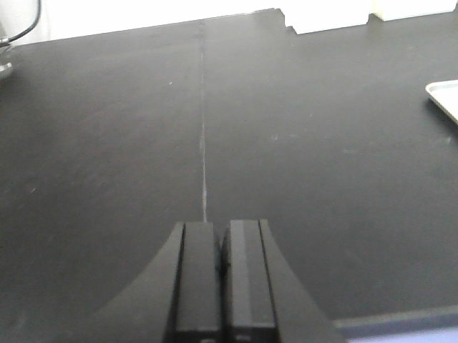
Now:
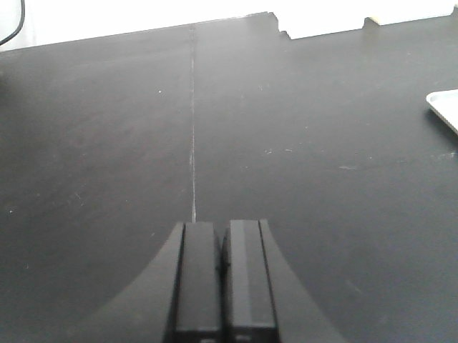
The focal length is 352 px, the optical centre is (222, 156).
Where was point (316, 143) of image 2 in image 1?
[320, 130]
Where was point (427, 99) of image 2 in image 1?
[427, 89]
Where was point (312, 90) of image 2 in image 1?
[317, 81]
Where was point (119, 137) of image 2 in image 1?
[132, 124]
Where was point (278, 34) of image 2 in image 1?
[284, 29]
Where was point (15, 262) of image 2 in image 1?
[39, 234]
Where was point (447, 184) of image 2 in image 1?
[443, 166]
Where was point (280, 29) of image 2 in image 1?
[286, 25]
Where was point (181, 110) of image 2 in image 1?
[191, 100]
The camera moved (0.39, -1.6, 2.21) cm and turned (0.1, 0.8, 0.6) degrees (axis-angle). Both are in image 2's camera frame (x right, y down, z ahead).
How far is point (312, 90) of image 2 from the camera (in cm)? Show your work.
In image 1: (317, 81)
Lens distortion: small
Without the rotation = (317, 81) rotated by (-0.1, -0.8, -0.6) degrees = (311, 81)
Parallax in y = 81 − 90 = -9 px, too small to triangulate
Depth by eye ≈ 46.8 cm
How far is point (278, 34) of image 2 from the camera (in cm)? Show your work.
In image 1: (284, 29)
Lens distortion: small
Without the rotation = (284, 29) rotated by (-0.1, -0.8, -0.6) degrees = (278, 29)
Parallax in y = 29 − 34 = -5 px, too small to triangulate
Depth by eye ≈ 66.1 cm
